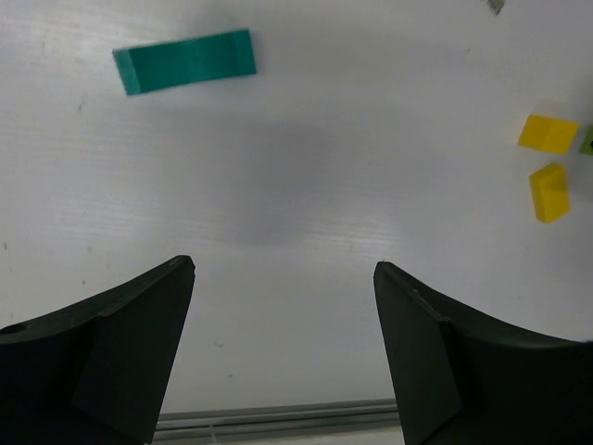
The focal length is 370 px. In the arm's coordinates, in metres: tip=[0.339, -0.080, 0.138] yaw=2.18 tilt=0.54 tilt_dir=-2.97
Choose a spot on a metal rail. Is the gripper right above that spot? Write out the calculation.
Metal rail: at (237, 425)
Going straight down, the gripper lands at: (246, 183)
Error right in the image ≈ -0.021 m
Error up in the image ≈ -0.257 m
Image right, in the arm's axes = (cos(yaw), sin(yaw)) = (cos(2.18), sin(2.18)) = (-0.572, 0.820)
Image up, in the arm's axes = (-sin(yaw), cos(yaw)) = (-0.820, -0.572)
Move = error right · image right + error up · image up = -0.021 · (-0.572, 0.820) + (-0.257) · (-0.820, -0.572) = (0.223, 0.130) m
Goal = tip + move = (0.339, -0.080) + (0.223, 0.130) = (0.562, 0.050) m
Distance to move = √(0.223² + 0.130²) = 0.258 m
Lined up (within 0.02 m)? 0.258 ≥ 0.02, so no
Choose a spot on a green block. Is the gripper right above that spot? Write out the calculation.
Green block: at (220, 56)
Going straight down, the gripper lands at: (246, 183)
Error right in the image ≈ -0.013 m
Error up in the image ≈ 0.082 m
Image right, in the arm's axes = (cos(yaw), sin(yaw)) = (cos(2.18), sin(2.18)) = (-0.572, 0.820)
Image up, in the arm's axes = (-sin(yaw), cos(yaw)) = (-0.820, -0.572)
Move = error right · image right + error up · image up = -0.013 · (-0.572, 0.820) + 0.082 · (-0.820, -0.572) = (-0.060, -0.058) m
Goal = tip + move = (0.339, -0.080) + (-0.060, -0.058) = (0.279, -0.138) m
Distance to move = √((-0.060)² + (-0.058)²) = 0.083 m
Lined up (within 0.02 m)? 0.083 ≥ 0.02, so no
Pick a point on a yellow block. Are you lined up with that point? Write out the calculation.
Yellow block: at (548, 181)
Going straight down, the gripper lands at: (246, 183)
Error right in the image ≈ 0.258 m
Error up in the image ≈ -0.012 m
Image right, in the arm's axes = (cos(yaw), sin(yaw)) = (cos(2.18), sin(2.18)) = (-0.572, 0.820)
Image up, in the arm's axes = (-sin(yaw), cos(yaw)) = (-0.820, -0.572)
Move = error right · image right + error up · image up = 0.258 · (-0.572, 0.820) + (-0.012) · (-0.820, -0.572) = (-0.138, 0.218) m
Goal = tip + move = (0.339, -0.080) + (-0.138, 0.218) = (0.201, 0.138) m
Distance to move = √((-0.138)² + 0.218²) = 0.258 m
Lined up (within 0.02 m)? 0.258 ≥ 0.02, so no
